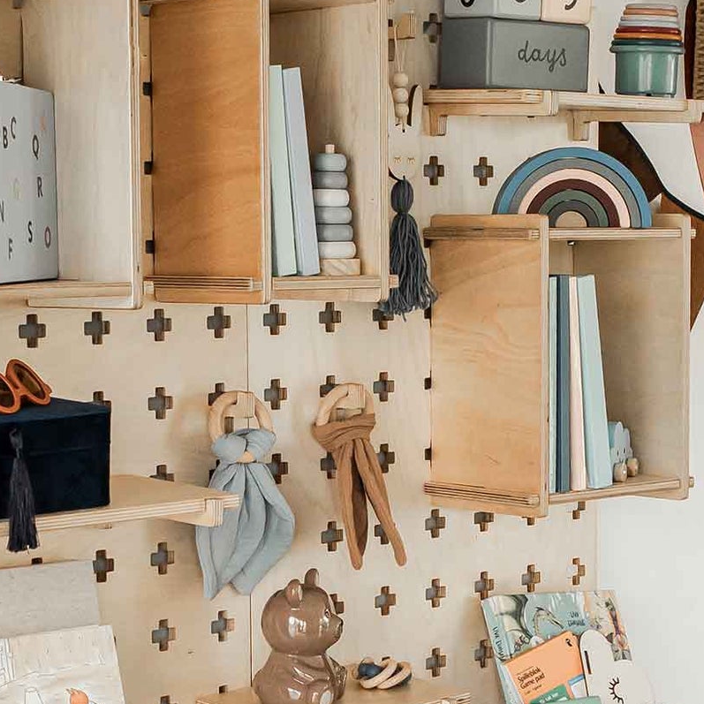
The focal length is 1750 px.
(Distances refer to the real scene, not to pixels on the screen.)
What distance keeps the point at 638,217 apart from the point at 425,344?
313 millimetres

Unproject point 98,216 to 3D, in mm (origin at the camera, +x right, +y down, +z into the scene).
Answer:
(-230, -122, 1578)

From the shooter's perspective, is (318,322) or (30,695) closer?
(30,695)

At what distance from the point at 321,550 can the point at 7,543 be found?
1.93ft

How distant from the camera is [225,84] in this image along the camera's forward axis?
65.6 inches

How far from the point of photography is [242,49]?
165cm

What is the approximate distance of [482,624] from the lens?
83.9 inches

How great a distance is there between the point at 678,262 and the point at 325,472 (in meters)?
0.50

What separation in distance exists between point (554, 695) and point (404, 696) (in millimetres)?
259

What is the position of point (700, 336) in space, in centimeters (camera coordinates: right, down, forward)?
(47, -2, 242)

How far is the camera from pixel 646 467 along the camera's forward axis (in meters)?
2.14

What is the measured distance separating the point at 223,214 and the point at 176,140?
106 mm

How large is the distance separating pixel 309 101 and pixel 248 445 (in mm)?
360

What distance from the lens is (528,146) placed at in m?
2.16

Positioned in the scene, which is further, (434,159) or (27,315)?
(434,159)

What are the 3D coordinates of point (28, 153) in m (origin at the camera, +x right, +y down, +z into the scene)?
(-0.29, -0.18, 1.53)

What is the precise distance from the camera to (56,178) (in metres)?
1.61

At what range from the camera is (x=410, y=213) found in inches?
76.7

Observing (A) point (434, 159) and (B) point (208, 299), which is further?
(A) point (434, 159)

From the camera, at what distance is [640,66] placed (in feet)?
7.06

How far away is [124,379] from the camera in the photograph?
1.78 meters
